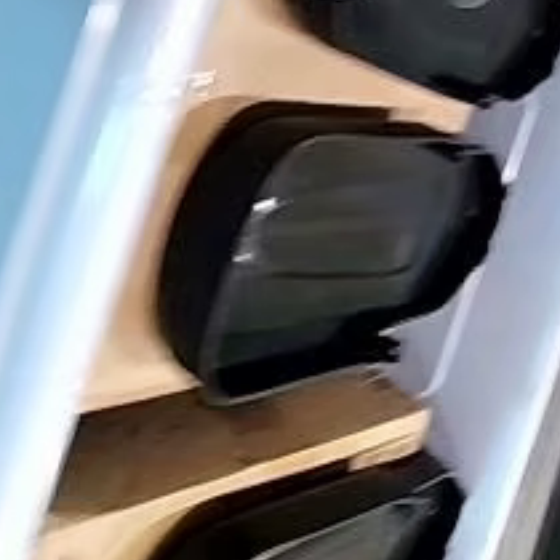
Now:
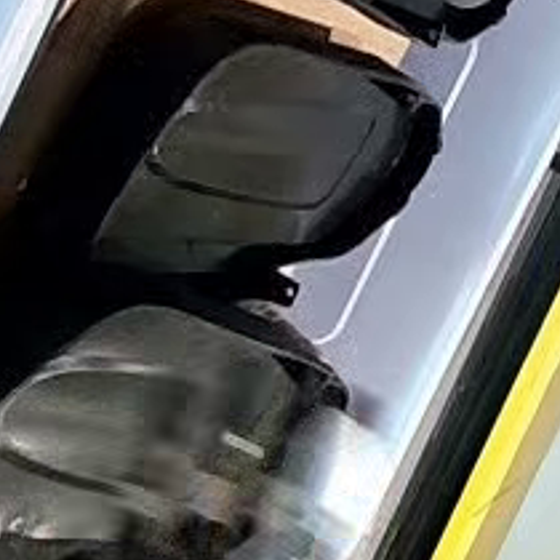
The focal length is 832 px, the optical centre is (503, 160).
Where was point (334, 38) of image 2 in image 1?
[394, 116]
